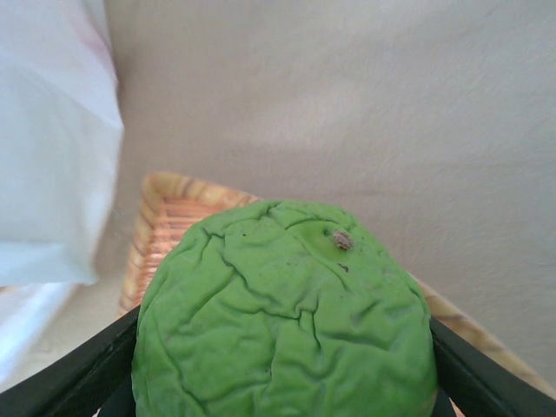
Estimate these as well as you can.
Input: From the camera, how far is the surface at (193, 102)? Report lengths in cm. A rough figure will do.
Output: 20 centimetres.
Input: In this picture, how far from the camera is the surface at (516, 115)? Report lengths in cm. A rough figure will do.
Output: 15 centimetres.
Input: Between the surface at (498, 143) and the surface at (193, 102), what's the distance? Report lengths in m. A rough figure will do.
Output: They're about 0.16 metres apart.
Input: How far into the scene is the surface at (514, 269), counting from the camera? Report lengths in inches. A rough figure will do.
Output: The camera is 6 inches from the surface at (514, 269).
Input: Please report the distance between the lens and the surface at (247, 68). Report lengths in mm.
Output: Maybe 191 millimetres.
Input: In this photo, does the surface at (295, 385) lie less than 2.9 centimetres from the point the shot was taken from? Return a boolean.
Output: false
